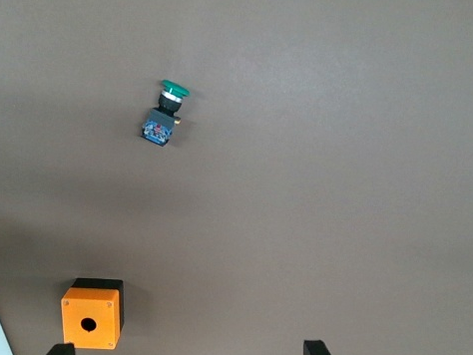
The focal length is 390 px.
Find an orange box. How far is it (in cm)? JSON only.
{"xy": [92, 303], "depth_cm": 52.6}
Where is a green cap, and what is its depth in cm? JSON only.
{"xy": [175, 89], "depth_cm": 47.9}
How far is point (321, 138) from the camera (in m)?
0.526
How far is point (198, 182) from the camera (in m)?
0.542
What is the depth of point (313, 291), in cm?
59.1
